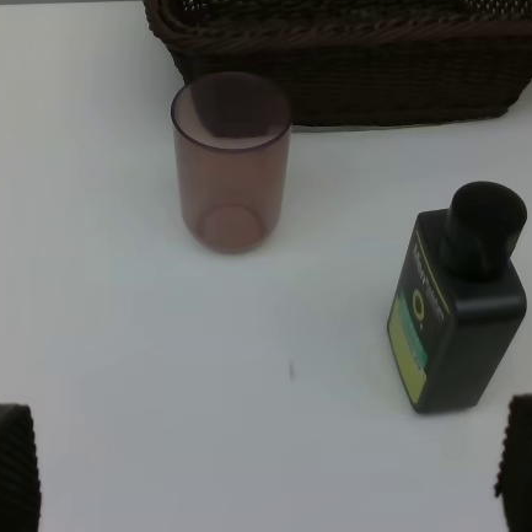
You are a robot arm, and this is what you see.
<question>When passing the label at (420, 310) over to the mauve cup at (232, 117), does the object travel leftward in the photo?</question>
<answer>Yes.</answer>
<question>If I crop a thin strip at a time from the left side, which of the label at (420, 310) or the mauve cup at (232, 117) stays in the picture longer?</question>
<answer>The label.</answer>
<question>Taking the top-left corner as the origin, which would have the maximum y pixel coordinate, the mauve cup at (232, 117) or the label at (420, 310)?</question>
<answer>The label.</answer>
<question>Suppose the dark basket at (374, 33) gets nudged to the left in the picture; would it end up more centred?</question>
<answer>Yes.</answer>
